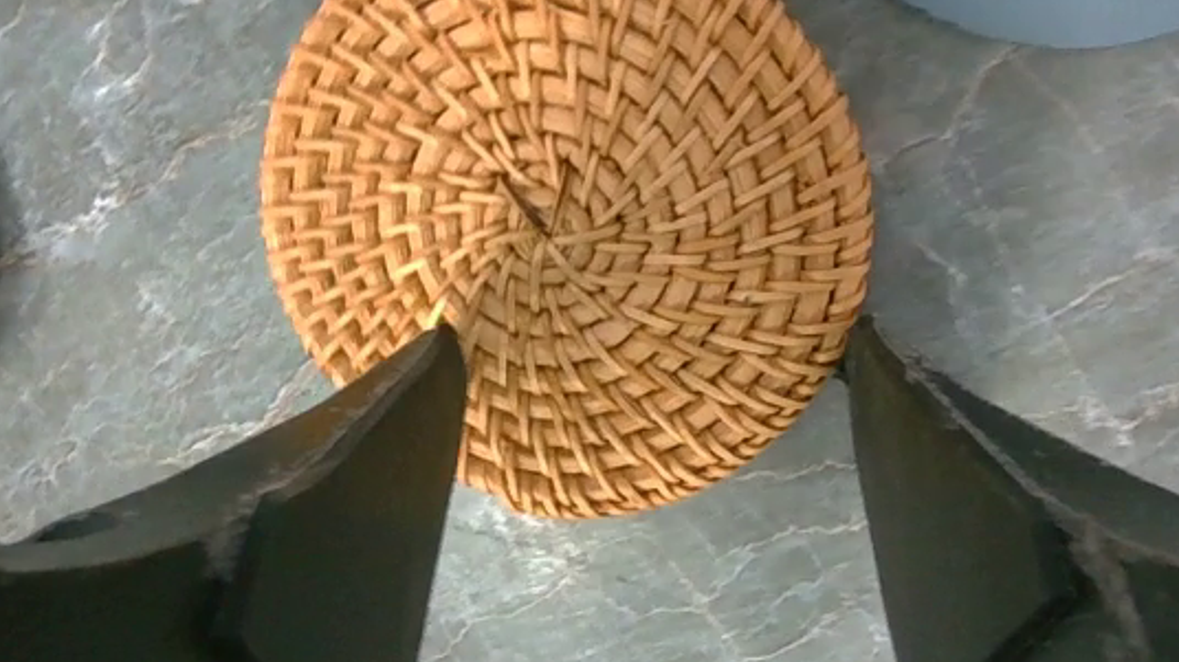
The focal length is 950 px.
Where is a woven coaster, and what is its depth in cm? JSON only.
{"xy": [568, 172], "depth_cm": 14.2}
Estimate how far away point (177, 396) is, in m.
0.173
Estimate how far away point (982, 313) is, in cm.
14.9
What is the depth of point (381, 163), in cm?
14.7
